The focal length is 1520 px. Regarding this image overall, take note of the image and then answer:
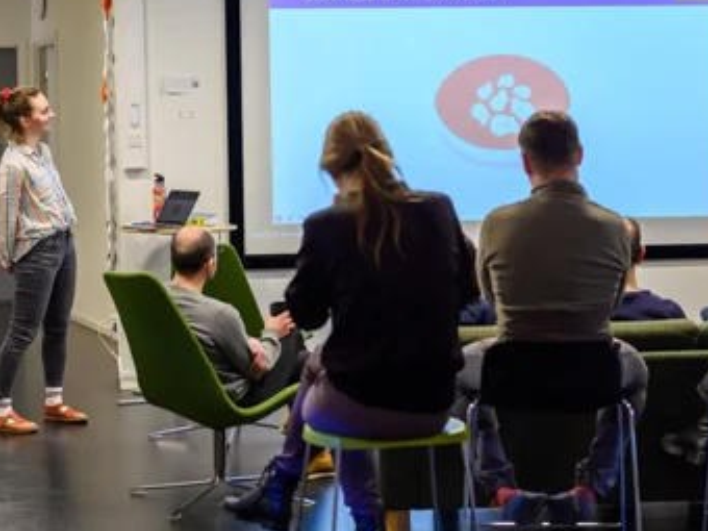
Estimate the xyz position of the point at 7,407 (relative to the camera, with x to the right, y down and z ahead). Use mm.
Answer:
(-1507, 616, 6622)

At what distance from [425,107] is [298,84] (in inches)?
27.2

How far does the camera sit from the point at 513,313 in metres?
3.80

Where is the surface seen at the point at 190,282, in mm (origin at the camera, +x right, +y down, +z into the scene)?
(-545, 56, 5082)

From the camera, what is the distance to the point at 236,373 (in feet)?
16.2

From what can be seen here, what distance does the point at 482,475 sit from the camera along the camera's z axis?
416 cm

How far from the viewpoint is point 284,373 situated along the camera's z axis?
5.10 metres

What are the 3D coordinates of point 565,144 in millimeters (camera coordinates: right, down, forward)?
(528, -302, 3808)

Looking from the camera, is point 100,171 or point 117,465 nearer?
point 117,465

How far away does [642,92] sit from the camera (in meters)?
8.22

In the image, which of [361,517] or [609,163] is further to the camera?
[609,163]

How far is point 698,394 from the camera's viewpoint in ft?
14.4

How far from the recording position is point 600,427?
13.6 ft

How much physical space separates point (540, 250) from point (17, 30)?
8707 millimetres

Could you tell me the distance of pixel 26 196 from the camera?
6373mm

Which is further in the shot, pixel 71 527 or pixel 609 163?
pixel 609 163

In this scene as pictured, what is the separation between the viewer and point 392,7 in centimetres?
803

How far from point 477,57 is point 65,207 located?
2.63 metres

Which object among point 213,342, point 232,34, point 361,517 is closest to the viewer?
point 361,517

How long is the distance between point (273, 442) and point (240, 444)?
15 centimetres

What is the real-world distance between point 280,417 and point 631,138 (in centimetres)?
262

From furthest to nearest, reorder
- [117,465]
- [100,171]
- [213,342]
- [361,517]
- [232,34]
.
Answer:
[100,171] > [232,34] > [117,465] > [213,342] > [361,517]

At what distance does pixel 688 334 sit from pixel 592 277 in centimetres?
80
